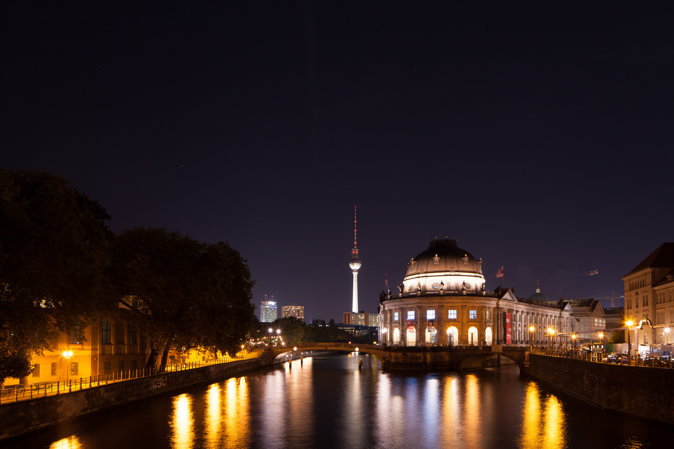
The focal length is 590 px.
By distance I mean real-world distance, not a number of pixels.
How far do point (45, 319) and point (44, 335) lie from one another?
4.27ft

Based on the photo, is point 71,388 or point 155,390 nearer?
point 71,388

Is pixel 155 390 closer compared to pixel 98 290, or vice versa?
pixel 98 290

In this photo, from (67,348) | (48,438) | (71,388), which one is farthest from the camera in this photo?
(67,348)

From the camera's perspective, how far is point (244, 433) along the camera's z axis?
46906 millimetres

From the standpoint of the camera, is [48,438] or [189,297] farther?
[189,297]

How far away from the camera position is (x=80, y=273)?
152 ft

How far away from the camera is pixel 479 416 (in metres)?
56.1

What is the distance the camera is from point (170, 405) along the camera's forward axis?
59781mm

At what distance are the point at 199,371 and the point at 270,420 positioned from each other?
95.6ft

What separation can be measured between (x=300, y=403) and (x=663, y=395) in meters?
36.5

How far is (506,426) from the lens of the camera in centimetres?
5072

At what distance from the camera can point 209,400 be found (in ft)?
210

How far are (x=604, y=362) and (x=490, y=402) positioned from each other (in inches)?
594

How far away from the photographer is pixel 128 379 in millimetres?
58906

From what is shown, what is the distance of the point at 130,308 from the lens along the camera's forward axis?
67875 mm

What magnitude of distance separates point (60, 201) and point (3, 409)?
15.5m

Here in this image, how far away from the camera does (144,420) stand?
50.9 m

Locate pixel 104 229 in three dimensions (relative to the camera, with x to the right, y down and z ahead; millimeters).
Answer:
(-24478, 503, 62469)

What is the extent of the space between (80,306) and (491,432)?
34.5 meters

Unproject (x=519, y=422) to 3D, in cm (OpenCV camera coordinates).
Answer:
(1623, 1756, 5272)

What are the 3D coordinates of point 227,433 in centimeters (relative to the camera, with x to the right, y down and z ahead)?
(-862, 1647, 4672)

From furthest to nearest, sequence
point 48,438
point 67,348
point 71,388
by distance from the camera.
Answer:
1. point 67,348
2. point 71,388
3. point 48,438
